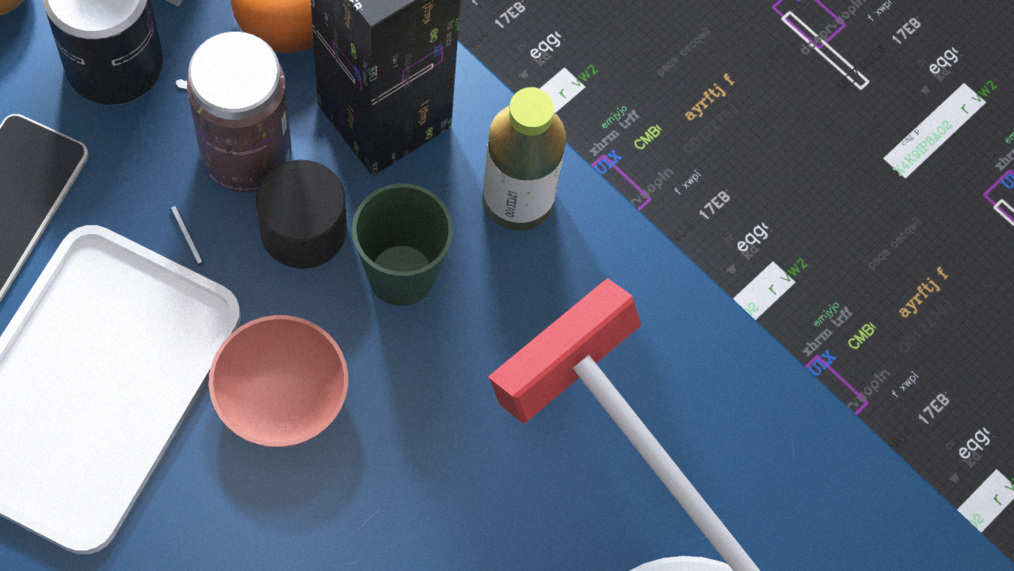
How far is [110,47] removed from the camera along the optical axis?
1392 millimetres

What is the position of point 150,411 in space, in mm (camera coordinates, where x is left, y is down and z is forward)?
(251, 89, 1385)

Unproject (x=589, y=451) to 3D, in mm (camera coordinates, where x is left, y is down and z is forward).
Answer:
(-59, 118, 1396)

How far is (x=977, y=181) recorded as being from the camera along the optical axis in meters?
2.483

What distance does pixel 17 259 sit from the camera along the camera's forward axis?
1.416 metres

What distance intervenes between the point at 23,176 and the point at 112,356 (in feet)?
0.512

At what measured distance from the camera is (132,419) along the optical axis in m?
1.382

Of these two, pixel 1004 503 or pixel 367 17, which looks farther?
pixel 1004 503

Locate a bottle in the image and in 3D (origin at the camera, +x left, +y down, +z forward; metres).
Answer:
[524, 161], at (-0.012, -0.086, 1.355)

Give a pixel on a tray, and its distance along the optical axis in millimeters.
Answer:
[101, 382], 1391 millimeters

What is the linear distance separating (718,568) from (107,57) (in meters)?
0.563

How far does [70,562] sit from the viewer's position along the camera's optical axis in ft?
4.412

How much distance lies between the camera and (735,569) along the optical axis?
42.76 inches

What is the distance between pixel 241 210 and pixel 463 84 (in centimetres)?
19.6

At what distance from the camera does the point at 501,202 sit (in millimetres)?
1421

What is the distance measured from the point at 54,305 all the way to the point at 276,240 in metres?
0.169

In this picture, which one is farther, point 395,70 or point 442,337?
point 442,337

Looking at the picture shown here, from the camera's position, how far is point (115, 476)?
1366 millimetres

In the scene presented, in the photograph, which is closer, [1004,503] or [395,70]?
[395,70]
